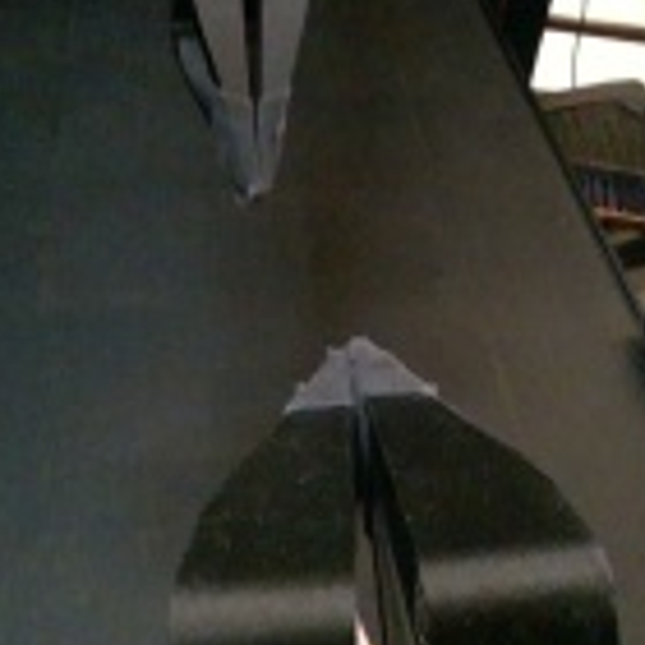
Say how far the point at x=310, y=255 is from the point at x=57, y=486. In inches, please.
7.8 in
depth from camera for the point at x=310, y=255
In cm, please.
49.1 cm
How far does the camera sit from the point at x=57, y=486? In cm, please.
37.7 cm
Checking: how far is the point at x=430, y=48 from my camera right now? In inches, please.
26.0 in
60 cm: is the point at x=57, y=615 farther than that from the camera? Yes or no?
no
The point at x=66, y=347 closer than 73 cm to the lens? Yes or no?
yes
